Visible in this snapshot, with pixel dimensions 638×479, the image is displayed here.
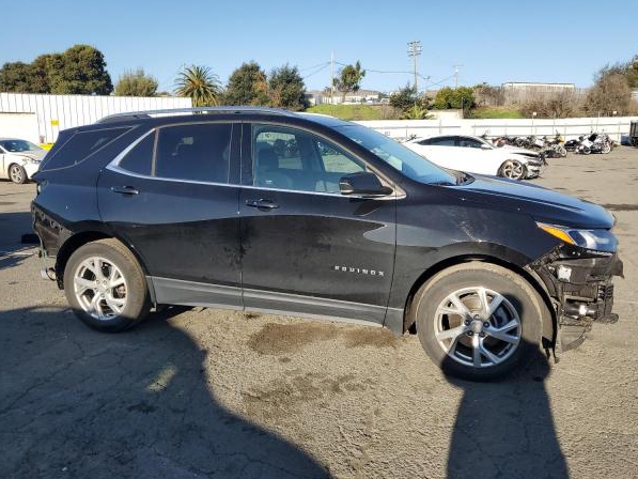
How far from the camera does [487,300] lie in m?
3.64

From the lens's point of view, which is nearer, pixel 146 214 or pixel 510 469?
pixel 510 469

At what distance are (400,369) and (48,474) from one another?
2371 mm

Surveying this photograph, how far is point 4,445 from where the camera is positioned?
3017 mm

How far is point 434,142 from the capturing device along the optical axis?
1815cm

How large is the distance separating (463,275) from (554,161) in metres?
28.0

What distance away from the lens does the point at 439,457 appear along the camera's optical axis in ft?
9.51

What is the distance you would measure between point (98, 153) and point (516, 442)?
3.96 m

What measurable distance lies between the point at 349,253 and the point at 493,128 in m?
41.5

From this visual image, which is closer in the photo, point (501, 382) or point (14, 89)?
point (501, 382)

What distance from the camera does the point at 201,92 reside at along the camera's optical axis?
57.0 meters

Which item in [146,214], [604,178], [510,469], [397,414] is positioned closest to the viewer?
[510,469]

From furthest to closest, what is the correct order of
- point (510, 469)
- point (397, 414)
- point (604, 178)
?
point (604, 178), point (397, 414), point (510, 469)

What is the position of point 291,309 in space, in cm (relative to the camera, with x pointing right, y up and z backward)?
(-21, -54, -407)

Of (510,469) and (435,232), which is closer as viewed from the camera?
(510,469)

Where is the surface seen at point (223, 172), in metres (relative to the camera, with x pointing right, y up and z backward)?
(-0.76, 0.53, -4.21)

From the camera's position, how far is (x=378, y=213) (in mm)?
3751

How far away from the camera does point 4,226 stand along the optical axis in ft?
32.2

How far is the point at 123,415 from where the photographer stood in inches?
131

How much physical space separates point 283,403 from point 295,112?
241 cm

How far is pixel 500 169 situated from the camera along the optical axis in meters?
18.0

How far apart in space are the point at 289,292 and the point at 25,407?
1.92 meters

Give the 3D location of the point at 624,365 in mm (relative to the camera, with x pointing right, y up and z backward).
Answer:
(2312, -950, -3970)
